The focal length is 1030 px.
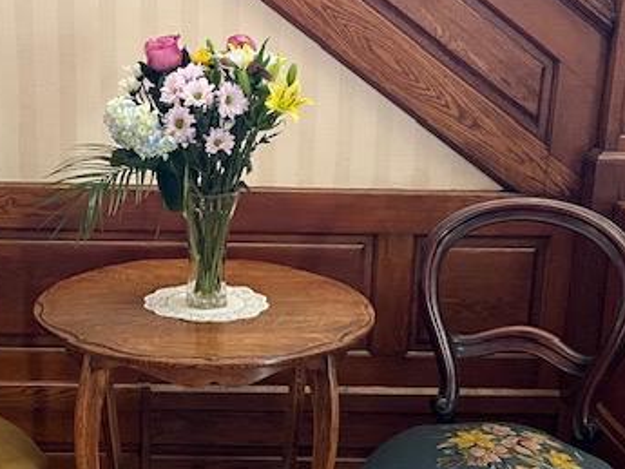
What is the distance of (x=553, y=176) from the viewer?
258cm

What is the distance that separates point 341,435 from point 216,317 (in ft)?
2.54

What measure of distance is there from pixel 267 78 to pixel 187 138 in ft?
0.63

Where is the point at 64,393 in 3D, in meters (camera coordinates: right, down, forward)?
(-0.63, 0.40, 2.56)

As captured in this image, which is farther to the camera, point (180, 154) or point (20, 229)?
point (20, 229)

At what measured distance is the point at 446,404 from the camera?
2.28 m

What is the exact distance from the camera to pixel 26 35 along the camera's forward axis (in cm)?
241

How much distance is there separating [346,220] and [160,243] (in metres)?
0.46

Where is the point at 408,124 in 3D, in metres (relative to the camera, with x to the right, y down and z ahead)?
(0.23, -0.27, 2.53)

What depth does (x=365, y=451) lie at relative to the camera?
8.78 ft

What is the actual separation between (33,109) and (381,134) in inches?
33.1

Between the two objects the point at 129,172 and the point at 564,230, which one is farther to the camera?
the point at 564,230

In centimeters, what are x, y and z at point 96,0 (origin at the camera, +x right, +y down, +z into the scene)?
(-51, -55, 241)

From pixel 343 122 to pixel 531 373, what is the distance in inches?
32.0

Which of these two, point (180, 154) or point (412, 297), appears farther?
point (412, 297)

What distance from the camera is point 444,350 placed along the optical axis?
228 centimetres

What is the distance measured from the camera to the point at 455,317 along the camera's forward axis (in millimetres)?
2613

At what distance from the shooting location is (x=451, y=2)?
97.3 inches

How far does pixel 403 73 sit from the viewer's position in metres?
2.46

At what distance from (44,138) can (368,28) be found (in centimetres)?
81

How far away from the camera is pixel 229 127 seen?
6.19 feet
